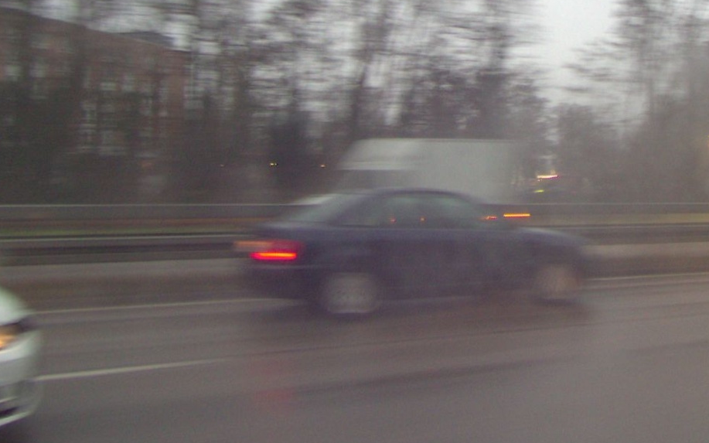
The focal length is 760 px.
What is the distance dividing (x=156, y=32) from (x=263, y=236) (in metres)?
29.5

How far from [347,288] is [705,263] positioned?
837 centimetres

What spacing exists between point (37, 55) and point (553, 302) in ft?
94.3

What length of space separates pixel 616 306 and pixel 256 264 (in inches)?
157

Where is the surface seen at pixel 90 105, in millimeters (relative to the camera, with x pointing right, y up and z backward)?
(-10801, 4684, -33088)

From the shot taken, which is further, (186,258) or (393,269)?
(393,269)

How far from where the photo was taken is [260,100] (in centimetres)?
4365

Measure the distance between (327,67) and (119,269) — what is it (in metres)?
29.7

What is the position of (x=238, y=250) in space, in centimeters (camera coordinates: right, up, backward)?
(-111, -27, -770)

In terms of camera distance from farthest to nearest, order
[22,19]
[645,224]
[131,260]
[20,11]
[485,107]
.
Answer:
[485,107] → [20,11] → [22,19] → [645,224] → [131,260]

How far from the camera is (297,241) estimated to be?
790 cm

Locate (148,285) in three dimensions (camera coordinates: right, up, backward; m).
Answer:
(-1.89, -0.56, -7.52)

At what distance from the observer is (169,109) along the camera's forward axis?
33.3 meters

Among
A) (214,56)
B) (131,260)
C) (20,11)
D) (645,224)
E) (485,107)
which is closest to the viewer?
(131,260)

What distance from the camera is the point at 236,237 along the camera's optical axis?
7.79 metres

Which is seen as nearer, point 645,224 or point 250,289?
point 250,289

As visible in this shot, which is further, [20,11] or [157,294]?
[20,11]

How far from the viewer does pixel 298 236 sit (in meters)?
7.97

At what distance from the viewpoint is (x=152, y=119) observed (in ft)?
110

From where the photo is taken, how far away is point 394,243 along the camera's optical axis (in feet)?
27.3

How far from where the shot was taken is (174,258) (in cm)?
754

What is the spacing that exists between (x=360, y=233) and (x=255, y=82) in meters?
36.7

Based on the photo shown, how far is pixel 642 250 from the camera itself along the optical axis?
14101 mm
